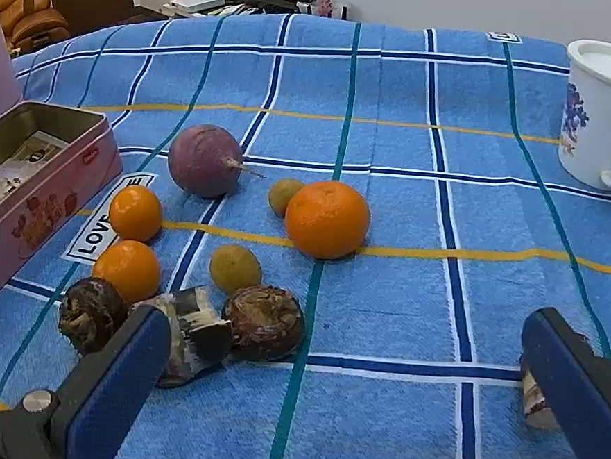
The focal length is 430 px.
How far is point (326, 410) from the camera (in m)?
0.167
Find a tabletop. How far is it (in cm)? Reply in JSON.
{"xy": [479, 196], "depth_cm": 28.5}
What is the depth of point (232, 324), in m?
0.183
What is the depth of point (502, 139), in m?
0.356
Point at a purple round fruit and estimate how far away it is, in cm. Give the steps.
Position in the image: (205, 162)
Edges: (205, 124), (205, 198)
Size in pixels = 198 − 124 = 74 px
Actual size ≈ 4.9 cm
Distance = focal length × actual size / size in pixels = 430 × 4.9 / 74 = 28.5 cm
